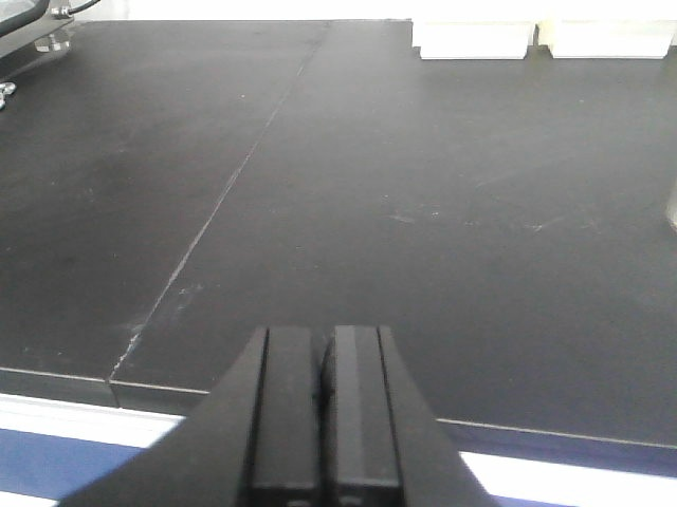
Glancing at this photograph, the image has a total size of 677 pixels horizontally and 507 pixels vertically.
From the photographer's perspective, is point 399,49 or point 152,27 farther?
point 152,27

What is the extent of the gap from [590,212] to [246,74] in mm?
470

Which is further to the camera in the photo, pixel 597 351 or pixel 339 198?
pixel 339 198

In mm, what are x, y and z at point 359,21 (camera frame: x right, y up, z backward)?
(57, 365, -916)

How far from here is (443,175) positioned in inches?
16.71

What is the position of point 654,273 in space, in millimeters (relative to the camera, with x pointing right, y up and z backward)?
(200, -26, -322)

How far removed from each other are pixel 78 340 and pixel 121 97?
1.344 feet

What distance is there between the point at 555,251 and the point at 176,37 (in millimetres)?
775

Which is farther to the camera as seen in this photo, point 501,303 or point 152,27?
point 152,27

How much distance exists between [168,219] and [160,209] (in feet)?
0.056

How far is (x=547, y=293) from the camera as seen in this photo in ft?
1.000

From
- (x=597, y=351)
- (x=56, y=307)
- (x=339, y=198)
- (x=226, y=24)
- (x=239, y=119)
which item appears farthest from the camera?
(x=226, y=24)

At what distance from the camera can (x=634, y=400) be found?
0.251 metres

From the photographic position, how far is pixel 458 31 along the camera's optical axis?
0.664 meters

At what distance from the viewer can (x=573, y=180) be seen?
1.355 feet

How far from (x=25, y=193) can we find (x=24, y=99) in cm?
27.3

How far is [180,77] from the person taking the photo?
68.9 cm

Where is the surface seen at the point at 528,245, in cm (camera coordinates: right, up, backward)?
(13.2, -1.0, -34.2)

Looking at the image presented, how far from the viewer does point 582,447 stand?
254mm

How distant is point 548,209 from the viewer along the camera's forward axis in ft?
1.240

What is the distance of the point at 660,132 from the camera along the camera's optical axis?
47.5 centimetres

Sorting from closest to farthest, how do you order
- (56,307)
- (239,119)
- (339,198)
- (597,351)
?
(597,351), (56,307), (339,198), (239,119)

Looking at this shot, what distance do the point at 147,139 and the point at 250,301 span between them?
10.92 inches
